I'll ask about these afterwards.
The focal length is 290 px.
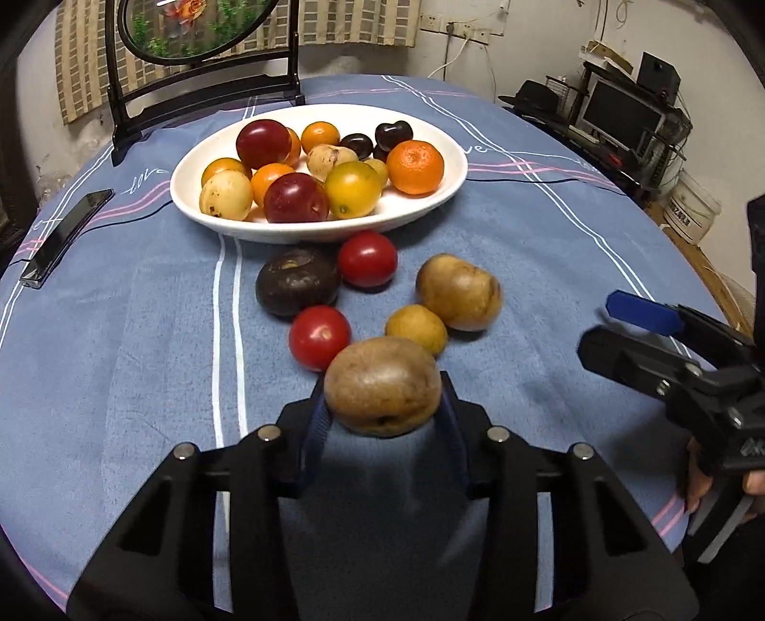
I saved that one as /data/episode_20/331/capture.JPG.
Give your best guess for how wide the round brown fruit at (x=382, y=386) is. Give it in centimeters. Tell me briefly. Something like 4.0 cm.
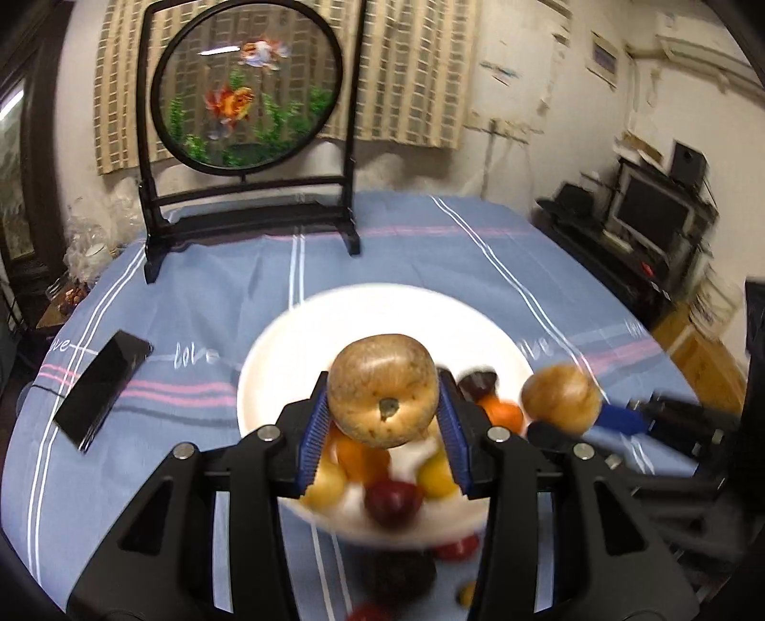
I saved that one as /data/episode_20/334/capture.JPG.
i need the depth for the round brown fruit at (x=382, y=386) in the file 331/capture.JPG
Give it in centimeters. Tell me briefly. 8.7 cm, roughly.
